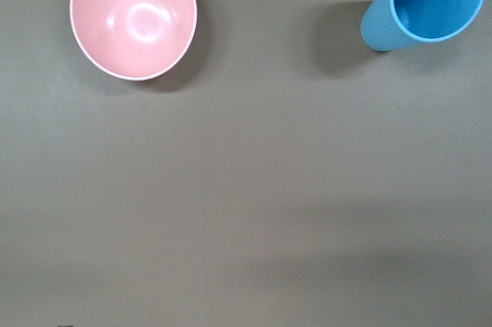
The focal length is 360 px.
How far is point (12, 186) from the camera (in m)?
0.476
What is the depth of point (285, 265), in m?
0.484
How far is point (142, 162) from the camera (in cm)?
46.3
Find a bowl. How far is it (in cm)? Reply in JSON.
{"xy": [133, 28], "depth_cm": 42.4}
